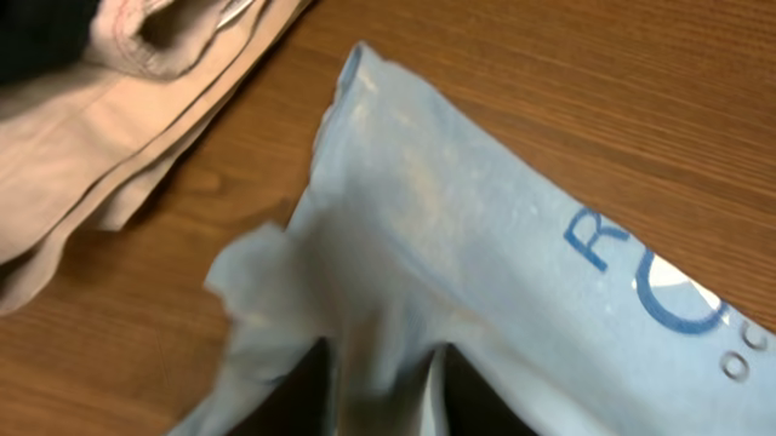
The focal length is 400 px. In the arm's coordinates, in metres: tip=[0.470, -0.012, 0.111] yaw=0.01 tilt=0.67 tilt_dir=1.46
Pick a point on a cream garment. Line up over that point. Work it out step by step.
Cream garment: at (28, 277)
Spot straight below the gripper: (366, 328)
Error right in the image ≈ -0.129 m
Error up in the image ≈ 0.020 m
Image right, in the arm's axes = (cos(yaw), sin(yaw)) = (cos(0.01), sin(0.01)) = (1.000, 0.010)
Image up, in the arm's axes = (-sin(yaw), cos(yaw)) = (-0.010, 1.000)
Move = error right * image right + error up * image up = -0.129 * (1.000, 0.010) + 0.020 * (-0.010, 1.000) = (-0.129, 0.019) m
Target = tip + move = (0.470, -0.012) + (-0.129, 0.019) = (0.341, 0.007) m
Distance to move = sqrt((-0.129)^2 + 0.019^2) = 0.130 m
Lined up already (within 0.02 m)? 0.130 >= 0.02, so no
